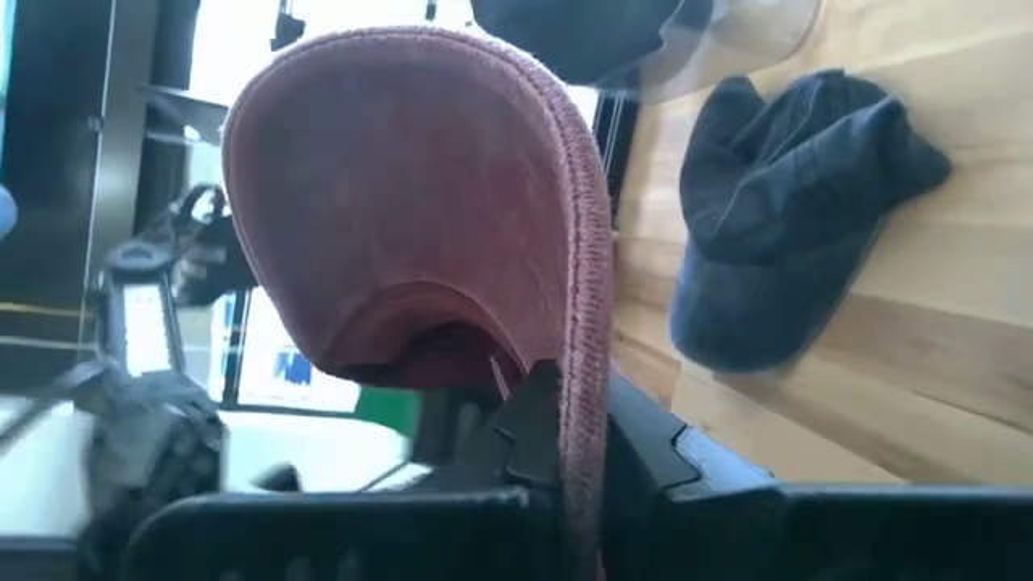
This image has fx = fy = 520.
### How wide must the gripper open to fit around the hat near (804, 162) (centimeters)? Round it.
20 cm

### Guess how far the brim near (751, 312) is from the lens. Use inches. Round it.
13 in

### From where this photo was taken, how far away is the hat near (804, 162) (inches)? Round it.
11 in

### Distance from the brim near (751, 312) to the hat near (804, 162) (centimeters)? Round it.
10 cm

